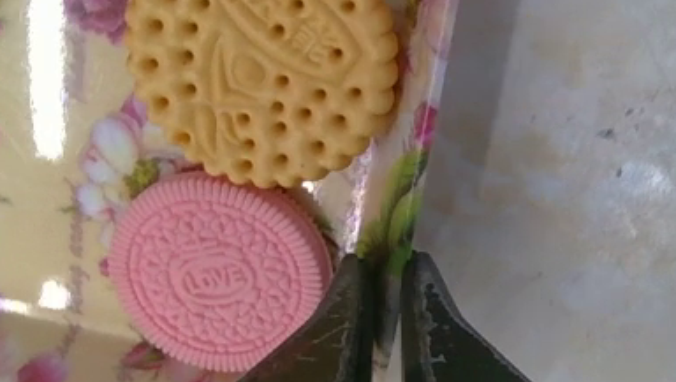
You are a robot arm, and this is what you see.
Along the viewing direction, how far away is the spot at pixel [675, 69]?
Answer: Depth: 13 centimetres.
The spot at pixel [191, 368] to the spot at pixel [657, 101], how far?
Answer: I'd say 11 centimetres.
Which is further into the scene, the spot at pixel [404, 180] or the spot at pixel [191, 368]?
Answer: Looks like the spot at pixel [191, 368].
